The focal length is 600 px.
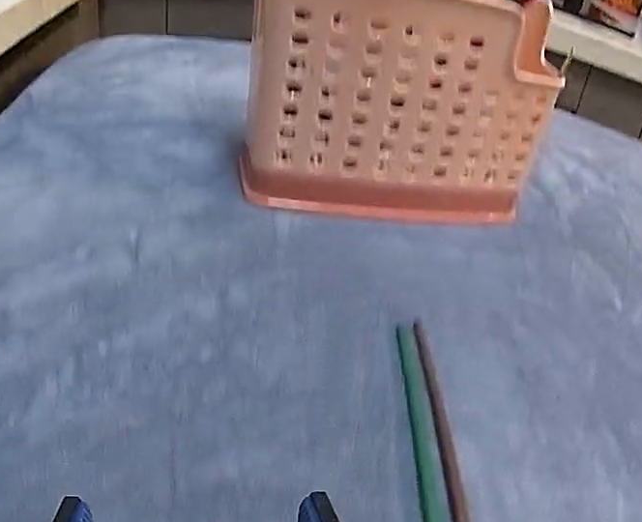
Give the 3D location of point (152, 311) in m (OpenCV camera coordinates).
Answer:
(-0.078, 0.023, 0.268)

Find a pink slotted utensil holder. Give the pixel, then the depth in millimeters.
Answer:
(394,112), 323 millimeters

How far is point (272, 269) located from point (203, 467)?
0.122 meters

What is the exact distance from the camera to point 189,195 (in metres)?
0.346

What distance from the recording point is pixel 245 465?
8.48 inches

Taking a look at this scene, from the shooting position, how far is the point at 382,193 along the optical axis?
35.7 centimetres

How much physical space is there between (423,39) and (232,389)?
0.658ft

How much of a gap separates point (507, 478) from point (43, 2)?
1.936ft

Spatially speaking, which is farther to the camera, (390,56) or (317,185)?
(317,185)

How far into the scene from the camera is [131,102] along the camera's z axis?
1.434 ft

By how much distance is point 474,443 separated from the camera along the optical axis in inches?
9.69

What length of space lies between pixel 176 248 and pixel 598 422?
0.776ft

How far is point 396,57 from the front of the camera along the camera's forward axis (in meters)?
0.300

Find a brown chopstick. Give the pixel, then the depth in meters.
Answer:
(448, 462), 0.235 meters

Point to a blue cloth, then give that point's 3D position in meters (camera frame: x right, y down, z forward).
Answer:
(94, 327), at (-0.102, 0.029, 0.254)

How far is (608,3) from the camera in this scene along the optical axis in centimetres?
107.7

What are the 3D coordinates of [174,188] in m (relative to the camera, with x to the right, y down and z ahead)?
(-0.087, -0.045, 0.350)

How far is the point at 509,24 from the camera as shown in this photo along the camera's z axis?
11.68 inches

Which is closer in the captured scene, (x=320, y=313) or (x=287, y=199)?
(x=320, y=313)
